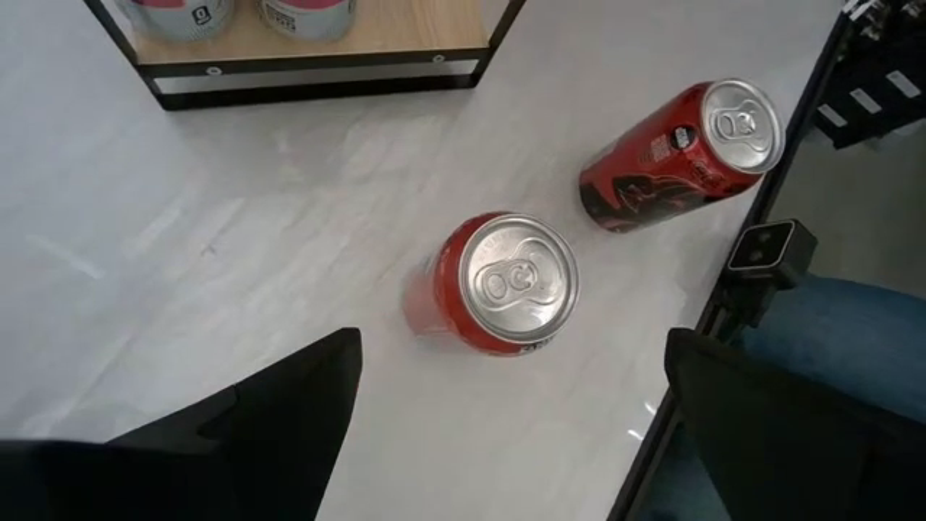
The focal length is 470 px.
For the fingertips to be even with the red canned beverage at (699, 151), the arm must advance 146 millimetres.
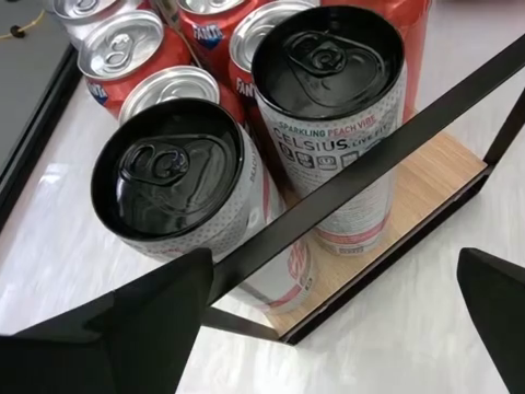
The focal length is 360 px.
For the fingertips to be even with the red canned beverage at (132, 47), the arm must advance 123 millimetres.
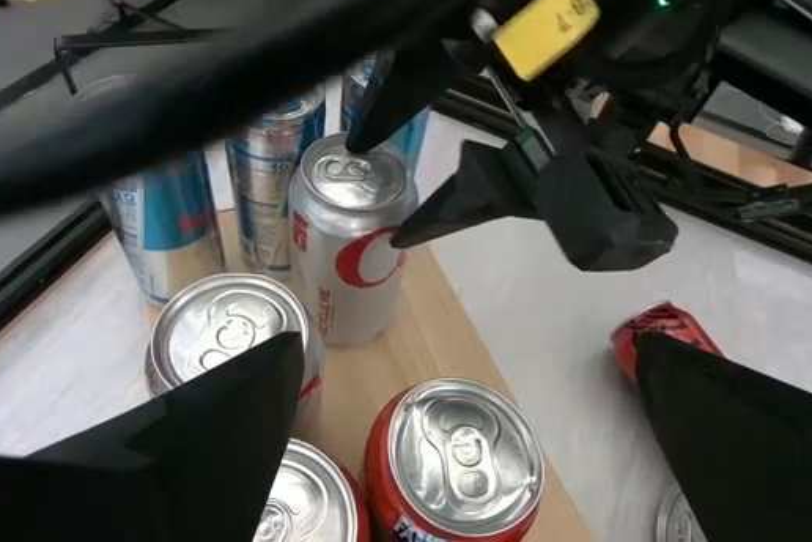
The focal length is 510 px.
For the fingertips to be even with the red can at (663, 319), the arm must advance 227 millimetres.
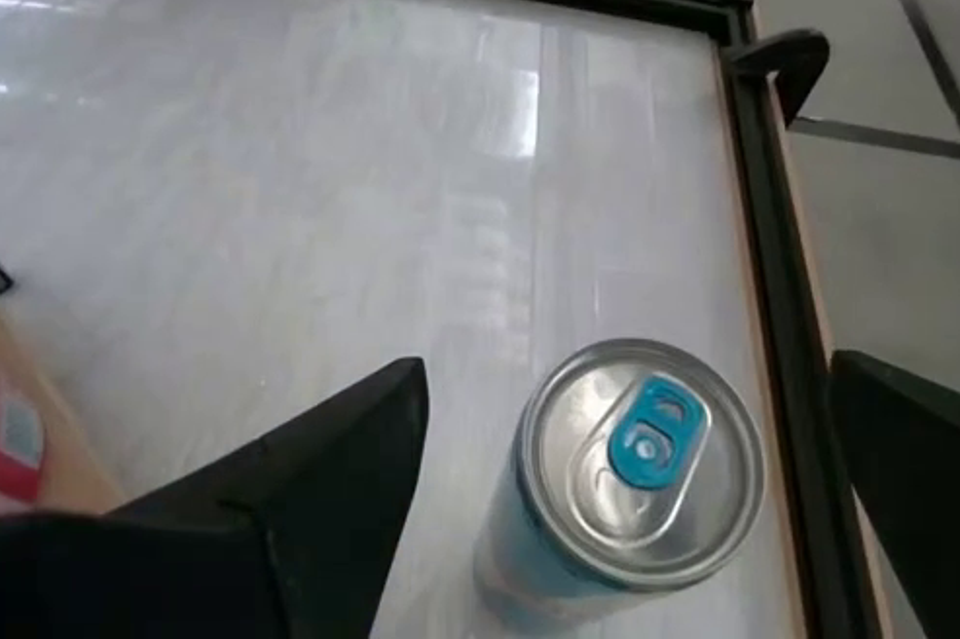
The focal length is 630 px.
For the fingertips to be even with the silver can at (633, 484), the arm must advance 12 millimetres.
